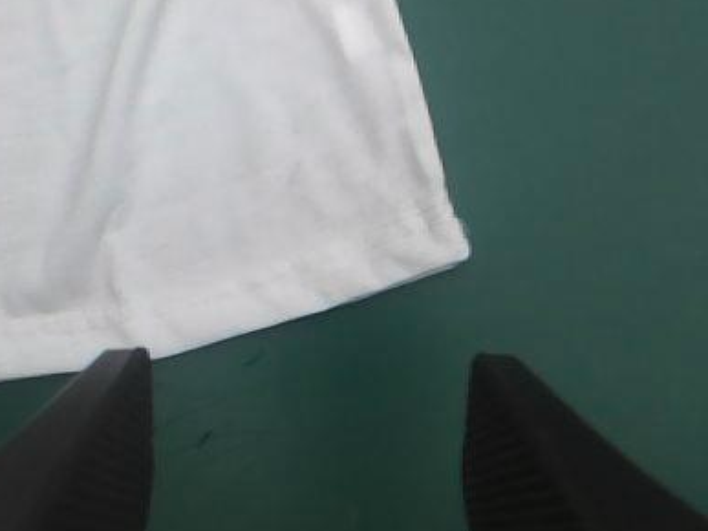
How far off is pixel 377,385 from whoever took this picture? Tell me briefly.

Around 32.1 cm.

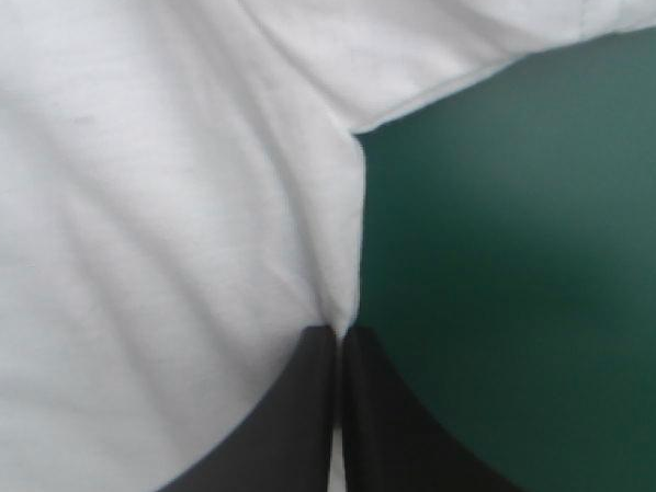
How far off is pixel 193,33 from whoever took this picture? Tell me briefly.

Around 9.1 cm.

